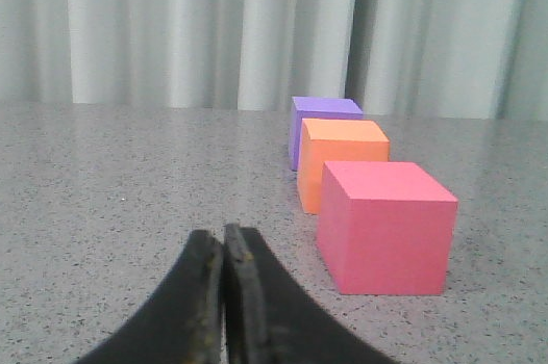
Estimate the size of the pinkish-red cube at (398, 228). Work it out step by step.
Physical size ~ 8.2 cm
Edge pixels: (318, 227), (452, 229)
Size in the image = sqrt((452 - 318)**2 + (229 - 227)**2) = 134 px
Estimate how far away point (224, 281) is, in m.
0.112
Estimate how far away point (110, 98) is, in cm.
72.7
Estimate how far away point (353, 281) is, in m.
0.294
